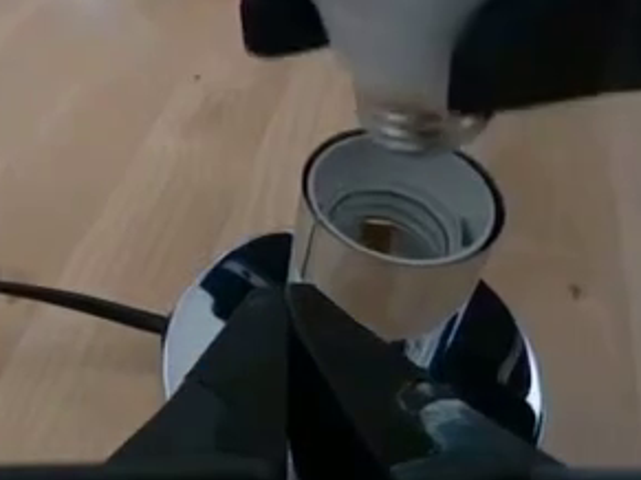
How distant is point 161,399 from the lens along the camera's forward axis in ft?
0.641

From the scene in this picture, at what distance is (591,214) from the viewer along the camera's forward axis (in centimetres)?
26.5

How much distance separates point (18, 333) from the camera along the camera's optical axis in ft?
0.664

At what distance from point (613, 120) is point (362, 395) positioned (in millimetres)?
266

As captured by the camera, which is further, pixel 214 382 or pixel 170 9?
pixel 170 9

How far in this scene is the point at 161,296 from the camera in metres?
0.219

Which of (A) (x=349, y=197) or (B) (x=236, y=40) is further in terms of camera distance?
(B) (x=236, y=40)

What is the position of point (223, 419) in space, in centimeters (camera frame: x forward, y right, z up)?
(6.6, -0.9, -1.6)

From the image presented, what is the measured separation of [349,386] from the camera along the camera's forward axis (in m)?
0.075

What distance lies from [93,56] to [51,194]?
0.284ft

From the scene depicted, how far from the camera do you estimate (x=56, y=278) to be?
21.7 cm

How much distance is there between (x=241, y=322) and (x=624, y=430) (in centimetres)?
15.5

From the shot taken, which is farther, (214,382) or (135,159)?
(135,159)

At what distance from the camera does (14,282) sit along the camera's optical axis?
214 millimetres

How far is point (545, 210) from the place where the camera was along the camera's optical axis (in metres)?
0.264

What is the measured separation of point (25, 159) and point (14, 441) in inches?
4.42

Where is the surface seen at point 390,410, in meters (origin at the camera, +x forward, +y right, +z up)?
(0.071, 0.006, -0.016)
